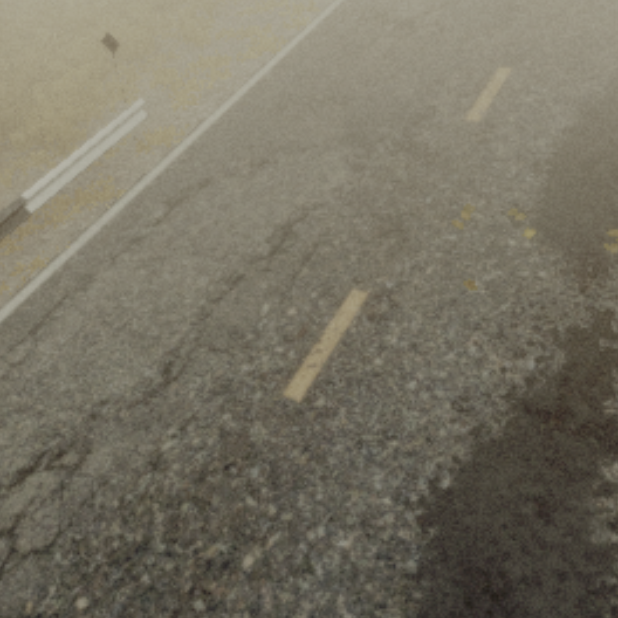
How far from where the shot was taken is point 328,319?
296 inches

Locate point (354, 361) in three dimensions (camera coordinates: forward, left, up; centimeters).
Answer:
(709, -37, -46)

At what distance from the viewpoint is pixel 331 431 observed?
21.4 ft

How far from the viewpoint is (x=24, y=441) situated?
668cm

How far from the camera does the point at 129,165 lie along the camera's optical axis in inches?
416

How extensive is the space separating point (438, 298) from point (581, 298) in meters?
1.27

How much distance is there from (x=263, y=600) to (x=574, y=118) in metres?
7.21

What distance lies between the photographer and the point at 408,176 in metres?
9.22

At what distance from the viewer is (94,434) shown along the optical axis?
666cm

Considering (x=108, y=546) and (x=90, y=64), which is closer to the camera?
(x=108, y=546)

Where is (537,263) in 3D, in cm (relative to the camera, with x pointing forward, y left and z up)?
(793, -220, 49)

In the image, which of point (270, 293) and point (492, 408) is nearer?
point (492, 408)

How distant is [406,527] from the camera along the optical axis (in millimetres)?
5869

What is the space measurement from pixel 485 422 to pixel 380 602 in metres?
1.81

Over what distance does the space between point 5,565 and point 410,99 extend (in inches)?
312

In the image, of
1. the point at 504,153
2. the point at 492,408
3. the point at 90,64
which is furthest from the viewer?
the point at 90,64

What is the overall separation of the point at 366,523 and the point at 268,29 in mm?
10269

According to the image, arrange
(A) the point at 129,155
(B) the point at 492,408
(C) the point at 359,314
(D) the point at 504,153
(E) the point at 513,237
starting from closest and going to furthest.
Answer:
(B) the point at 492,408
(C) the point at 359,314
(E) the point at 513,237
(D) the point at 504,153
(A) the point at 129,155

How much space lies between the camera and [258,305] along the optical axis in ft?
25.4

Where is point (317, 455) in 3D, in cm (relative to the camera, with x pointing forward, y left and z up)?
(636, -2, -118)

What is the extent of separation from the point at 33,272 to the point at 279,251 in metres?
3.09

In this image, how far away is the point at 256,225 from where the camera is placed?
28.9 ft

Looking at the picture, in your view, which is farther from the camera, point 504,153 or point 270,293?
point 504,153
